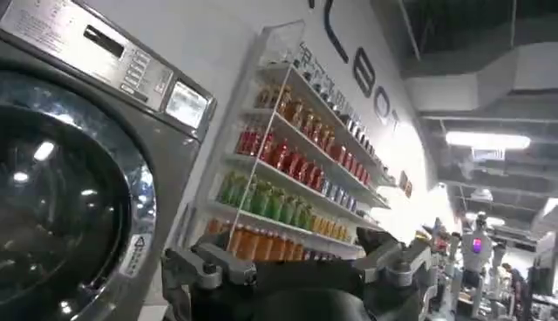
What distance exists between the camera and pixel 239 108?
6.794 ft

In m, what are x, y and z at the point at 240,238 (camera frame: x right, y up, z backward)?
(-0.295, -0.504, -2.017)

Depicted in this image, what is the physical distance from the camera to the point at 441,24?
172.58 inches

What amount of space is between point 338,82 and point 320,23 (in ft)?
2.076

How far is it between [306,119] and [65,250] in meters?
1.790

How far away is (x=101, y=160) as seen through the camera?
0.622 m

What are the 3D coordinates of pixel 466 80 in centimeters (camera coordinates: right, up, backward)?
(269.6, 125.4, -419.9)

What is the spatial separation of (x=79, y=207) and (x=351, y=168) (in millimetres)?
2430

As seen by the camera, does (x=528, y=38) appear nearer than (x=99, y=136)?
No

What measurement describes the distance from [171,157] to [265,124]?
4.163 ft

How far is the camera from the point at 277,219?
2155 mm

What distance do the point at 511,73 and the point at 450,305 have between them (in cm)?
348.2

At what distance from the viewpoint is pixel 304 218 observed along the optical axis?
237.8 cm

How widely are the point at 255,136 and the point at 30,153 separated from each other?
150.5 centimetres

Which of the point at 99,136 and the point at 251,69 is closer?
the point at 99,136

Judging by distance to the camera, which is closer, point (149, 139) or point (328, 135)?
point (149, 139)

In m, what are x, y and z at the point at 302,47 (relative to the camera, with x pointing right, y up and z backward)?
(0.169, 1.017, -2.473)

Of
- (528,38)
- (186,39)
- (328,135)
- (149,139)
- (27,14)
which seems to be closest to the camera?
(27,14)

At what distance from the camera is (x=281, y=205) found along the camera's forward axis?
84.70 inches

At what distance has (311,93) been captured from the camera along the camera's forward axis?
2.063 meters

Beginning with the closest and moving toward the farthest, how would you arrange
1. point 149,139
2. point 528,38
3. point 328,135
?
point 149,139 < point 328,135 < point 528,38

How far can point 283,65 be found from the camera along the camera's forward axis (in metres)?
1.881

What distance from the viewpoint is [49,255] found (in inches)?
24.17
